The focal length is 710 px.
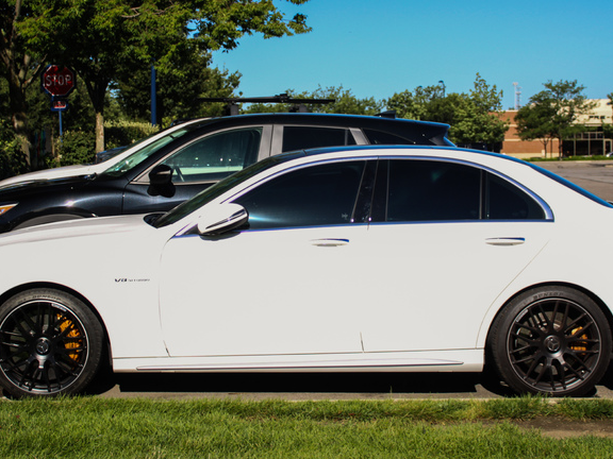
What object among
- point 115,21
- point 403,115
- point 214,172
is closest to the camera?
point 214,172

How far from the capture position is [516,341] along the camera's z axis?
447 centimetres

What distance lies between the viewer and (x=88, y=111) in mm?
55113

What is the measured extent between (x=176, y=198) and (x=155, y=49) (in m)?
11.8

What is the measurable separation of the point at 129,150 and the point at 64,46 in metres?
10.7

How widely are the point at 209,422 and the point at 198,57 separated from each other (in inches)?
704

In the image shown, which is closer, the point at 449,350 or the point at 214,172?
the point at 449,350

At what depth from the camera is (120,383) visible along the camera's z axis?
16.4 feet

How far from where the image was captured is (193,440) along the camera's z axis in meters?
3.65

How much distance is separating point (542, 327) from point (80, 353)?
2.91 m

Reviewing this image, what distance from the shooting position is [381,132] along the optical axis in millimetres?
7232

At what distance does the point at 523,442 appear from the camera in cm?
366

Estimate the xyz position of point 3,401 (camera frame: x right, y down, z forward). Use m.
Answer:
(-1.87, 1.06, 4.40)

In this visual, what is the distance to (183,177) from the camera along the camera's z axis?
720cm

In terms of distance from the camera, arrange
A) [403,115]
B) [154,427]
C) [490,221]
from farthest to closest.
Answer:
1. [403,115]
2. [490,221]
3. [154,427]

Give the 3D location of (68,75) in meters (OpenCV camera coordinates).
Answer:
(-5.75, -3.72, 17.17)

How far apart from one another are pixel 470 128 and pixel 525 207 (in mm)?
61497

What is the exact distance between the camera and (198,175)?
286 inches

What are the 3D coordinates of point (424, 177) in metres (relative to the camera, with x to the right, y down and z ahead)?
(0.78, -0.34, 4.71)

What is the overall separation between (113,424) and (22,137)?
1596cm

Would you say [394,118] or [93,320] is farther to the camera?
[394,118]

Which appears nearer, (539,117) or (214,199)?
(214,199)

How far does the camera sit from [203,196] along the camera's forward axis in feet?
16.4
